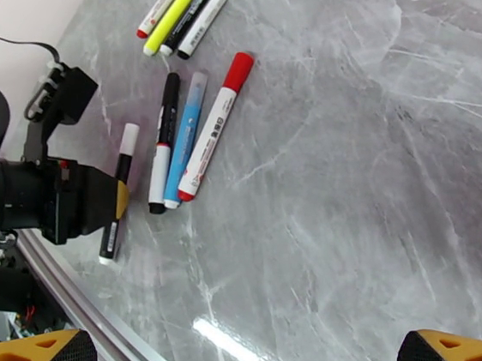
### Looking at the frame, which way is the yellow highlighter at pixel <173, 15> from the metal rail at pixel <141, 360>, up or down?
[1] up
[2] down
1

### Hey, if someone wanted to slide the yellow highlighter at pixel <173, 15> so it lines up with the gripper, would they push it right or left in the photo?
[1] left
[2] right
2

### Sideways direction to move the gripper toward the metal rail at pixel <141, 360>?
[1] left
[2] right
1

